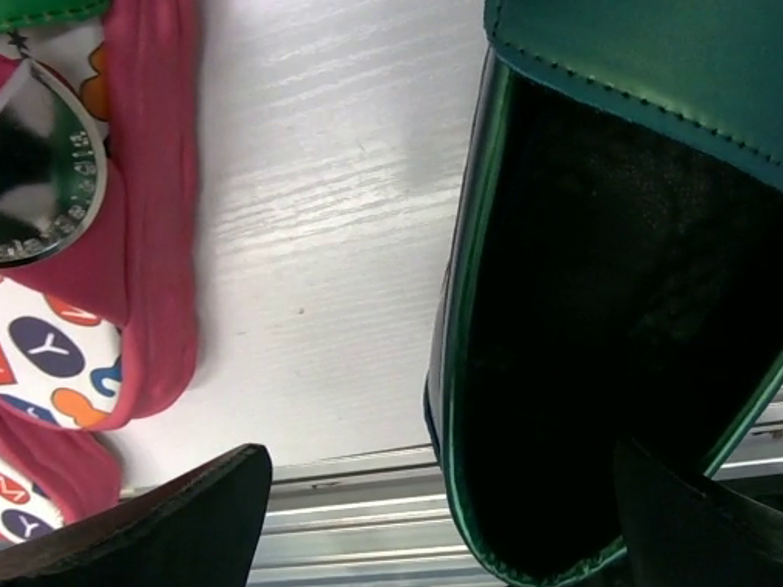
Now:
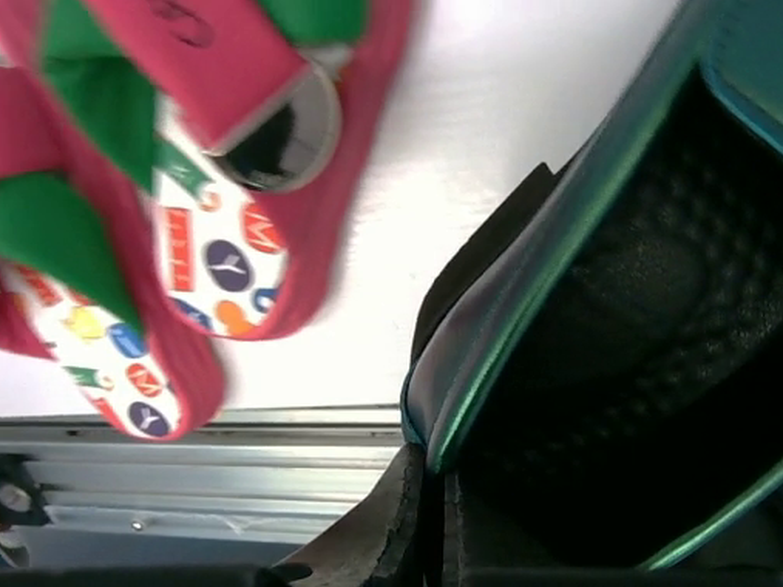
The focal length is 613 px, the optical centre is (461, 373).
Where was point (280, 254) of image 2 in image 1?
[102, 323]
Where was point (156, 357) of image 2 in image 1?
[9, 460]
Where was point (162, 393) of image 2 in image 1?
[31, 497]
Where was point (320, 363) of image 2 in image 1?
[221, 428]
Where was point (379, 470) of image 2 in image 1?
[325, 532]
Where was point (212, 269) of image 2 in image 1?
[28, 353]
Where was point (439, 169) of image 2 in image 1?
[295, 172]
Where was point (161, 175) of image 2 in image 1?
out of view
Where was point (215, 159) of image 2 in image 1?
out of view
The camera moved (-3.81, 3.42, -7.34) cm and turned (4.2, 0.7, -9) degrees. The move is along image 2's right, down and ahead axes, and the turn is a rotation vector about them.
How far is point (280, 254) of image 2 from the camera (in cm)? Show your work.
In image 1: (102, 323)
Lens distortion: small
With the camera's turn undone = (102, 323) rotated by (-4.2, -0.7, 9) degrees = (103, 312)
Shift in x = 103 - 280 = -177 px
Pixels from centre = 103 - 461 = -358 px
Depth = (focal length * move right - pixels from centre * move ahead) / shift = (613 * (-3.81) - (-358) * (-7.34)) / (-177) = (-2335.53 - 2627.72) / (-177) = -4963.25 / (-177) = 28.0 cm
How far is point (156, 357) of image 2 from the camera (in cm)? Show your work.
In image 1: (9, 460)
Lens distortion: small
With the camera's turn undone = (9, 460) rotated by (-4.2, -0.7, 9) degrees = (-19, 433)
Shift in x = -19 - 156 = -175 px
Pixels from centre = -19 - 461 = -480 px
Depth = (focal length * move right - pixels from centre * move ahead) / shift = (613 * (-3.81) - (-480) * (-7.34)) / (-175) = (-2335.53 - 3523.2) / (-175) = -5858.73 / (-175) = 33.5 cm
